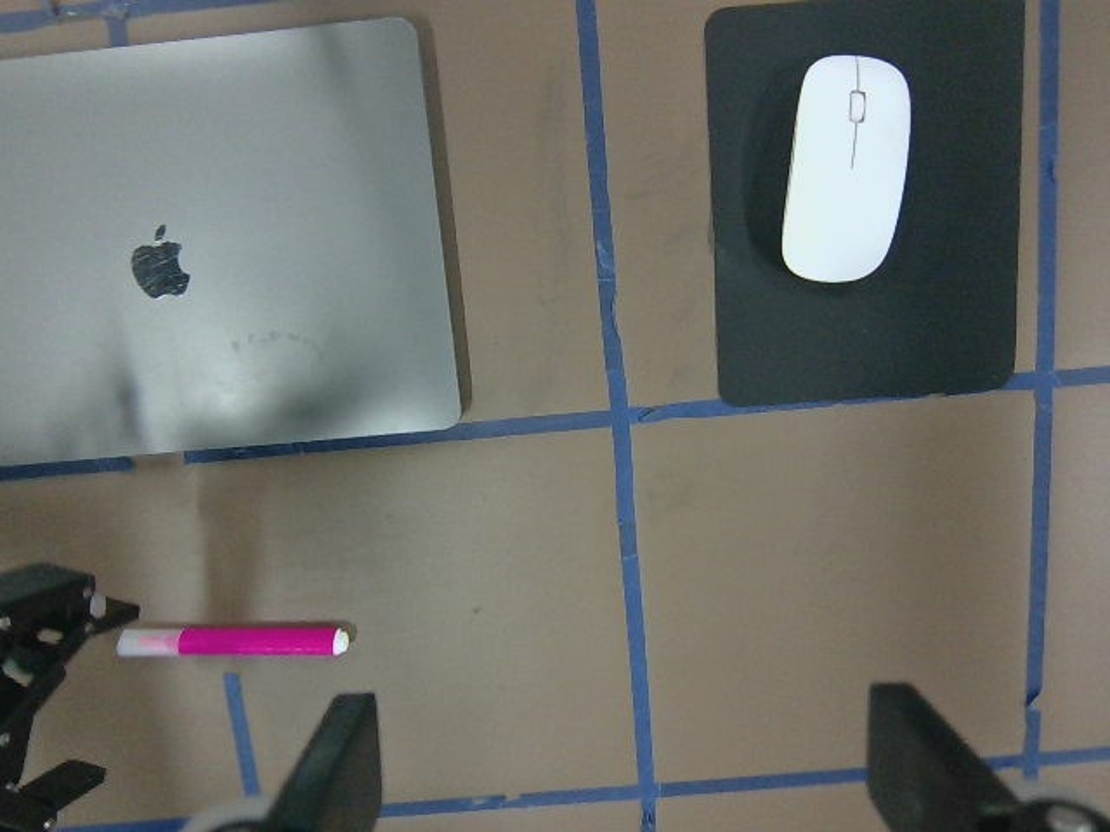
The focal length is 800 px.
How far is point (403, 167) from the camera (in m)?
0.420
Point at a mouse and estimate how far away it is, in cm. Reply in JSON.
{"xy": [850, 155], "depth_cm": 40.0}
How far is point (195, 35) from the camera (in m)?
0.411
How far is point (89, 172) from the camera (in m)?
0.420
